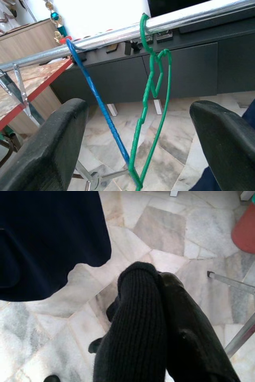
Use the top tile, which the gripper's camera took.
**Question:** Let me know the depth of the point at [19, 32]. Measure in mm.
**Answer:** 1054 mm.

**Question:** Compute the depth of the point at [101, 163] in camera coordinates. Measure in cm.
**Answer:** 104.0 cm.

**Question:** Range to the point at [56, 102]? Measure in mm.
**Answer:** 1269 mm.

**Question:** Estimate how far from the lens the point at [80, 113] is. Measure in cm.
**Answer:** 8.6 cm.

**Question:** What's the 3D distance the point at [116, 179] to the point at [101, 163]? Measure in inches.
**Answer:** 6.5 in.

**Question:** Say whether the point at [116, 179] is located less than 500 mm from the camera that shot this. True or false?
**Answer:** False.

